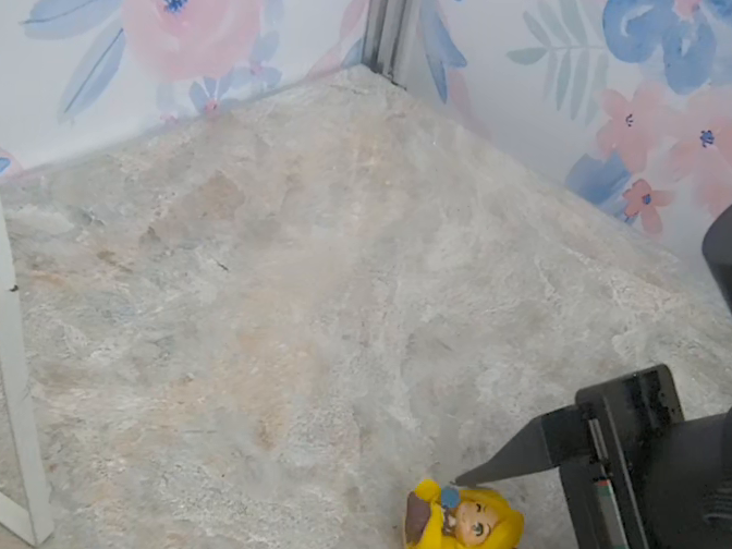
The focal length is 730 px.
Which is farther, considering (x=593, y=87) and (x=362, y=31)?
(x=362, y=31)

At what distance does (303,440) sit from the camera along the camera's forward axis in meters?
0.412

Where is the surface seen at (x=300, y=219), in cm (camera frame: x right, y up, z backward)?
(-5.3, 3.5, -57.2)

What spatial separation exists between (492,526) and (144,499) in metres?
0.179

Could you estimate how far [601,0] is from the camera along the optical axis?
0.686 meters

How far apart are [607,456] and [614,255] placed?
1.137ft

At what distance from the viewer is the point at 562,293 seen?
1.839 feet

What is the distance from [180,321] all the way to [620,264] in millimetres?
348

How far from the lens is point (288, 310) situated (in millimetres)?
493

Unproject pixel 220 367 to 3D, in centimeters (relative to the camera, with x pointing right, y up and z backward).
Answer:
(-9.2, -5.6, -44.4)

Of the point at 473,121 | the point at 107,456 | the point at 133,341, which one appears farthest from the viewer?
the point at 473,121

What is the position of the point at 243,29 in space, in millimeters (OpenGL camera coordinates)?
(-115, 200, -697)

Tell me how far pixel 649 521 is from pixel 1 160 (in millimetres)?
514

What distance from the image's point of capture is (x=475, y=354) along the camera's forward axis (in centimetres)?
49.4

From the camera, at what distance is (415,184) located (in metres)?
0.638

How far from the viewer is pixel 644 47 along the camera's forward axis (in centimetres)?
67.2

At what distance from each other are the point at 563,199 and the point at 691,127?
0.116 metres

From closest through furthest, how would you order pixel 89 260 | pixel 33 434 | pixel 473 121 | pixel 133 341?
pixel 33 434 < pixel 133 341 < pixel 89 260 < pixel 473 121

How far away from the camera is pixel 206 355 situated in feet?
1.470

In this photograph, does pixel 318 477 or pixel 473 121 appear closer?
pixel 318 477

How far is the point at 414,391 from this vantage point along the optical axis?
457mm

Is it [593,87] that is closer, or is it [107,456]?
[107,456]

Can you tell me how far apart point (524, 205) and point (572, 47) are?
16.3cm
